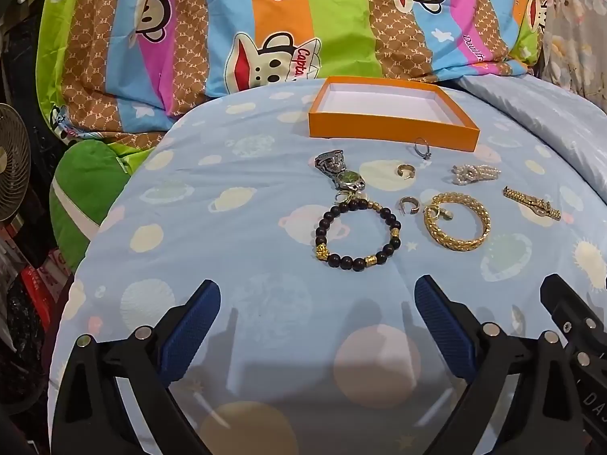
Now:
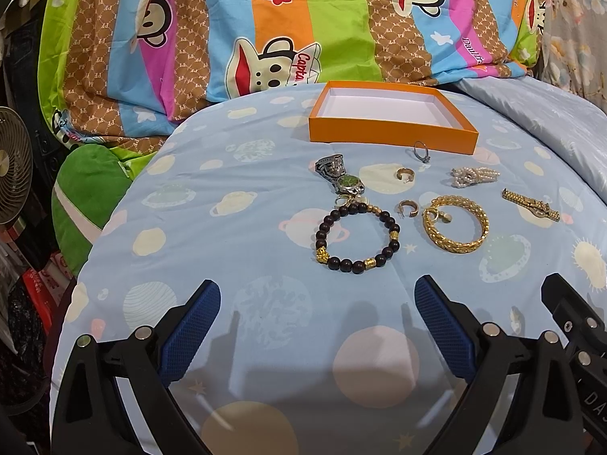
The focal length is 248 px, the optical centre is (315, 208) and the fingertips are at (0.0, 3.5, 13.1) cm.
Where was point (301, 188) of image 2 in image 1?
[301, 184]
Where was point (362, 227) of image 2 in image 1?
[363, 224]
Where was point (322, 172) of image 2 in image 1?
[322, 168]
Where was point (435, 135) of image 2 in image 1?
[436, 132]
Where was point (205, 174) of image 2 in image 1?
[204, 169]
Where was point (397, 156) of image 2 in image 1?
[398, 152]
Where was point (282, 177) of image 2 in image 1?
[282, 172]
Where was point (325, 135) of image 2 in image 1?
[325, 130]
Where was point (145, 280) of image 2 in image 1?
[142, 277]
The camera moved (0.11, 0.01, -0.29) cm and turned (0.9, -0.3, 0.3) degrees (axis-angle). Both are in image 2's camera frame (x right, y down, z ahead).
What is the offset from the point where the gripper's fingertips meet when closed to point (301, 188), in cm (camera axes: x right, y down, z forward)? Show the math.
Match in image 1: (301, 184)
Lens distortion: small
With the camera's turn undone = (301, 184) rotated by (-0.9, 0.3, -0.3) degrees = (302, 188)
Disparity in x = 302 - 301 = 1 px, too small to triangulate
Depth ≈ 22.5 cm
Right of the camera = (x - centre x) × depth / focal length = (301 - 315) × 22.5 / 248 = -1.3 cm
Down from the camera = (y - centre y) × depth / focal length = (188 - 208) × 22.5 / 248 = -1.8 cm
From the fingertips = (right, down, depth) - fingertips = (-1.3, -1.8, 22.5) - (0.0, 3.5, 13.1) = (-1.3, -5.3, 9.4) cm
Between the fingers? no
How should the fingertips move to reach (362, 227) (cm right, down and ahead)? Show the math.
Match in image 1: (363, 224)
Lens distortion: small
With the camera's turn undone = (363, 224) rotated by (-0.9, 0.3, -0.3) degrees = (364, 228)
Disparity in x = 364 - 362 = 2 px, too small to triangulate
Depth ≈ 18.6 cm
Right of the camera = (x - centre x) × depth / focal length = (362 - 315) × 18.6 / 248 = 3.5 cm
Down from the camera = (y - centre y) × depth / focal length = (227 - 208) × 18.6 / 248 = 1.4 cm
From the fingertips = (right, down, depth) - fingertips = (3.5, 1.4, 18.6) - (0.0, 3.5, 13.1) = (3.5, -2.1, 5.5) cm
Between the fingers? no
